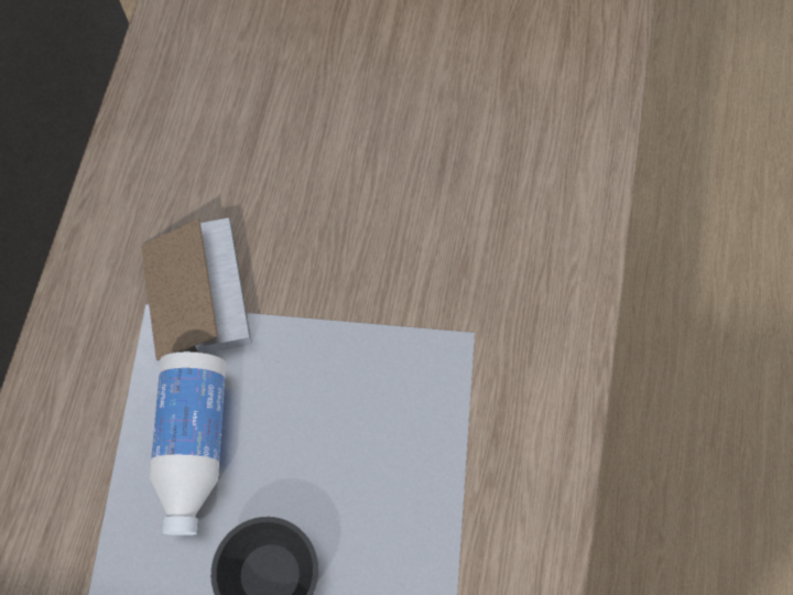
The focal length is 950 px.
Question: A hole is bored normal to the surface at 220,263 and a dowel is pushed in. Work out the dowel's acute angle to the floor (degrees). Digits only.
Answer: 90

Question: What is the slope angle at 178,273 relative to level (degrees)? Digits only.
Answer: 28

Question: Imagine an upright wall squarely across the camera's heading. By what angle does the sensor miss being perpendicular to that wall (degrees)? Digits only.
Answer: 21

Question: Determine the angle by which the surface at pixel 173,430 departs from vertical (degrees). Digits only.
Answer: 78

